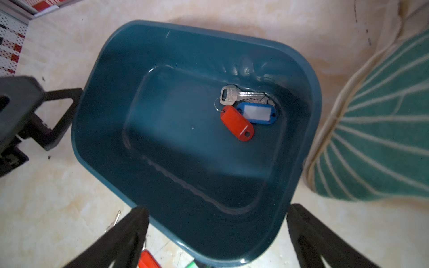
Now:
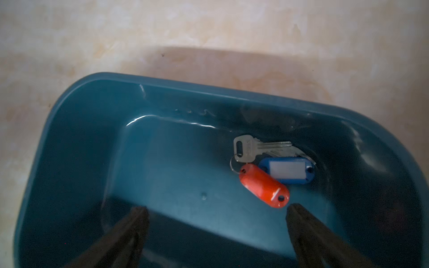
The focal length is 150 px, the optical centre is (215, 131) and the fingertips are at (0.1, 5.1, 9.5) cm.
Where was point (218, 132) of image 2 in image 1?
[212, 82]
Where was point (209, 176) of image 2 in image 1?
[199, 114]
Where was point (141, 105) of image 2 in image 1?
[162, 54]
